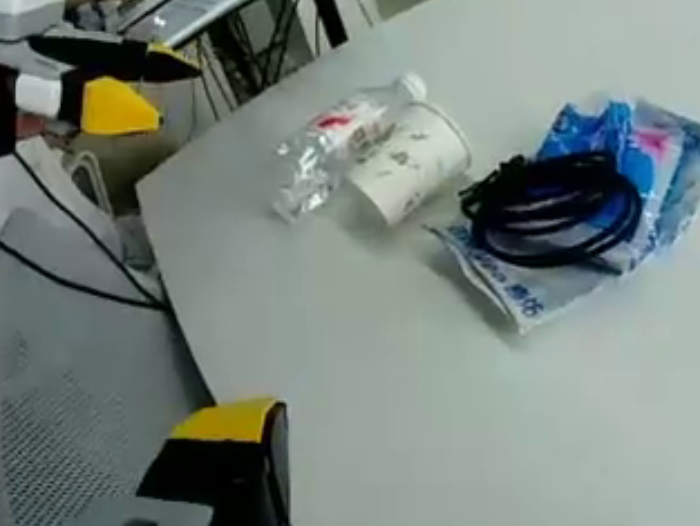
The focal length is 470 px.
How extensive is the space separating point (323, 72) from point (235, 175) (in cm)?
20.7

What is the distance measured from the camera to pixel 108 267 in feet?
1.269

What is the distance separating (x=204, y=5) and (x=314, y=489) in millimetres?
569

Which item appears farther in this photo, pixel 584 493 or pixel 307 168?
pixel 307 168

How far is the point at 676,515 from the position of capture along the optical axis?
0.160 meters

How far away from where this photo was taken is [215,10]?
50.7 centimetres

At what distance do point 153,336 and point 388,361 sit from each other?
8.40 inches

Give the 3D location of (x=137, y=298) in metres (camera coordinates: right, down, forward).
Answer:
(-0.194, 0.037, 0.396)

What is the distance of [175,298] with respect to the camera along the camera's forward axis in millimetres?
405

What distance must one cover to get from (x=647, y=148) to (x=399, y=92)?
0.225 metres

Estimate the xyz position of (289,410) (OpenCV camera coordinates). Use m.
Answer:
(-0.042, 0.093, 0.290)

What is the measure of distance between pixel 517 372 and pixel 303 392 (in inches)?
5.26

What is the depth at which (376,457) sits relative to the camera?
0.814 feet

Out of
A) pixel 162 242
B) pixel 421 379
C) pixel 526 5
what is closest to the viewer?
pixel 421 379

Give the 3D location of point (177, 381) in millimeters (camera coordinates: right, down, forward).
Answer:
(-140, 94, 349)

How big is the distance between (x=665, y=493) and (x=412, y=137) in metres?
0.273

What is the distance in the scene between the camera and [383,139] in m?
0.332

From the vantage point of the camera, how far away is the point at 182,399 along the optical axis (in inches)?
13.21

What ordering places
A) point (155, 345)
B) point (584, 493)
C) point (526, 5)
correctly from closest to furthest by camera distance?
point (584, 493) < point (155, 345) < point (526, 5)

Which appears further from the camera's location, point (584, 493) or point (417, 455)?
point (417, 455)

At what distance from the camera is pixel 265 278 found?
14.80 inches

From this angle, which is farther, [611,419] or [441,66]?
[441,66]

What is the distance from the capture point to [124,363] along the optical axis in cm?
33.1
